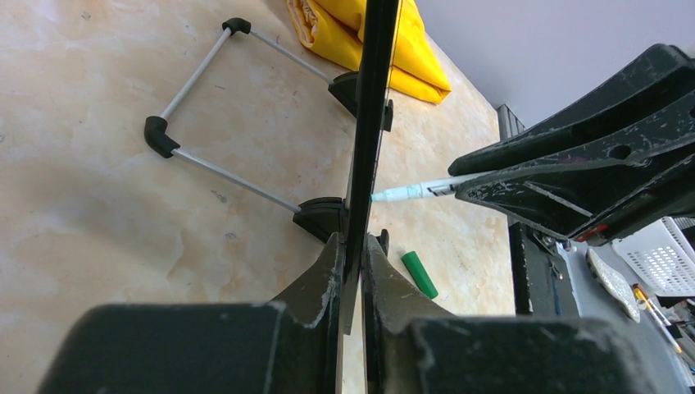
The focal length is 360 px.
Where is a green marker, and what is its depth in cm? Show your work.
Pixel: (411, 260)
Endpoints: (407, 254), (433, 297)
Span in pixels = sqrt((433 - 407)^2 + (297 - 254)^2) = 50 px
Actual span: about 4.1 cm
Depth = focal length * actual span / span in pixels = 360 * 4.1 / 50 = 29.5 cm
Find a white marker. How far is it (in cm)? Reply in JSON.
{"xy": [438, 188], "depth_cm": 20.5}
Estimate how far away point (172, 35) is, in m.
0.25
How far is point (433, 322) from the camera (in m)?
0.03
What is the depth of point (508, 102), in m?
0.80
